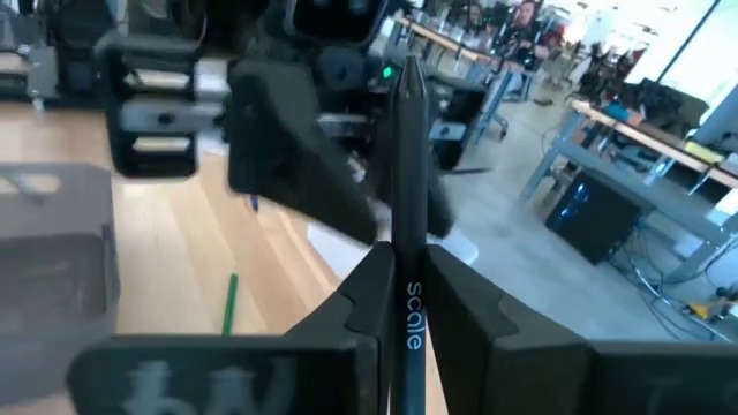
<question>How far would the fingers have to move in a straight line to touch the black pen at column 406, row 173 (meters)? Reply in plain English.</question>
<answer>Distance from the fingertips to the black pen at column 406, row 173: 0.03 m.</answer>
